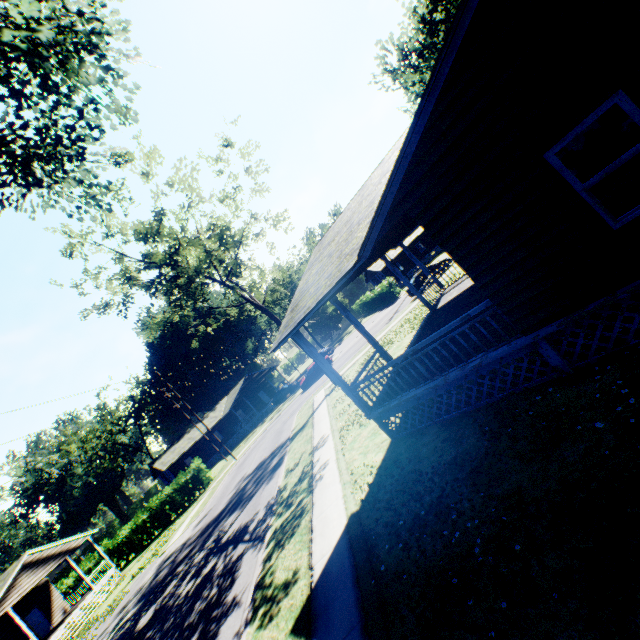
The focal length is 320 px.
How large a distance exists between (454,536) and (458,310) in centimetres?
821

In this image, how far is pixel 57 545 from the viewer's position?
85.6ft

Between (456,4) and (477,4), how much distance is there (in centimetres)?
1830

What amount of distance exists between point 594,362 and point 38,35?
56.7 feet

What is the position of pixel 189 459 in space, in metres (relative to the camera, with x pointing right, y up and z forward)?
(-22.16, -23.69, 54.34)

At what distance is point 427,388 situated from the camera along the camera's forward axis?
793 cm

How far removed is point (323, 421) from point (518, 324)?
43.6 ft

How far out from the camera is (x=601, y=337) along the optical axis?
20.9 feet

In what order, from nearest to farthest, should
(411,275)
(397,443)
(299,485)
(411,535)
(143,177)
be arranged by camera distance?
(411,535) < (397,443) < (299,485) < (143,177) < (411,275)

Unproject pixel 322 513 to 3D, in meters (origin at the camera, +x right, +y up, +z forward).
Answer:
(0.07, -5.46, 9.03)

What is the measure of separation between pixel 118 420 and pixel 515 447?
206 ft

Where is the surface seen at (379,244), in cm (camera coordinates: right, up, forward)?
(149, 189, 801)

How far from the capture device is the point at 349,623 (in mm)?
5219

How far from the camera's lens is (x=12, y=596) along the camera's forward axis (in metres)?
21.7

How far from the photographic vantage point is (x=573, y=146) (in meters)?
12.0

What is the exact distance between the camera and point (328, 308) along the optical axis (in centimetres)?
7438

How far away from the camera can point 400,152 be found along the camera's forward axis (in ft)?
17.8

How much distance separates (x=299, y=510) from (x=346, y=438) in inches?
133

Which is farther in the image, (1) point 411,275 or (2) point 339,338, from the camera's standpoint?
(2) point 339,338

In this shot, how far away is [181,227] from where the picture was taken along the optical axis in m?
21.2

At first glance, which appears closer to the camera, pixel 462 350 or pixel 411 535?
pixel 411 535

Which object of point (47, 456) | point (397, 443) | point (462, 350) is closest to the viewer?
point (462, 350)
